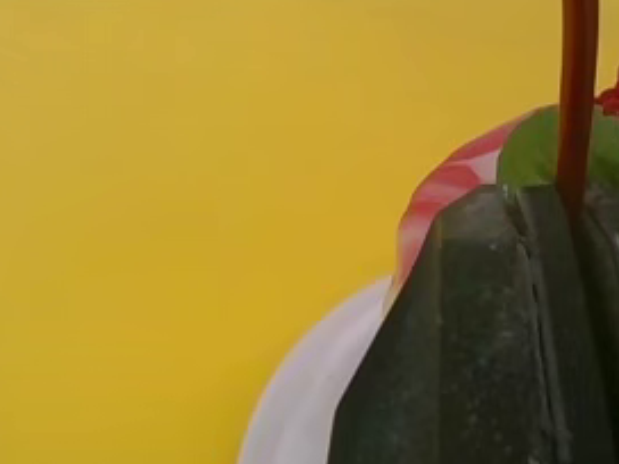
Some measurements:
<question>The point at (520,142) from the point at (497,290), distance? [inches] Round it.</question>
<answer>Straight line: 2 inches.</answer>
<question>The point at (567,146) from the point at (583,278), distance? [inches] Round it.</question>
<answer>Straight line: 1 inch.</answer>
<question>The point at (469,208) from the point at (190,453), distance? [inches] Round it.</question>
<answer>Straight line: 4 inches.</answer>
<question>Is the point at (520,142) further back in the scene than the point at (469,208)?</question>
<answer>Yes</answer>
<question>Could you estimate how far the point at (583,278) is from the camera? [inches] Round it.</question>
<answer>Roughly 3 inches from the viewpoint.</answer>
